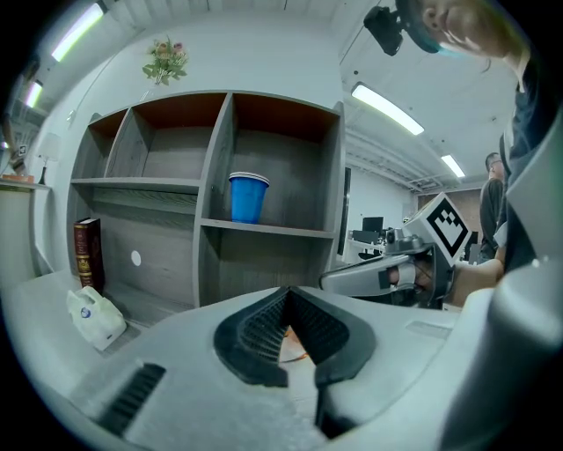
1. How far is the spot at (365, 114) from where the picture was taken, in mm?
1600 millimeters
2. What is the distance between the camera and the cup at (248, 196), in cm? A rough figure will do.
22 centimeters
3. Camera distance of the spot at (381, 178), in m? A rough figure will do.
3.44 meters
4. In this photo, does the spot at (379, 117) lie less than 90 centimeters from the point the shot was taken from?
No
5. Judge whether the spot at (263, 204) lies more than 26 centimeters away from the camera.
Yes
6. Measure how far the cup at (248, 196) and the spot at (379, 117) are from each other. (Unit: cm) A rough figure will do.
275 centimeters
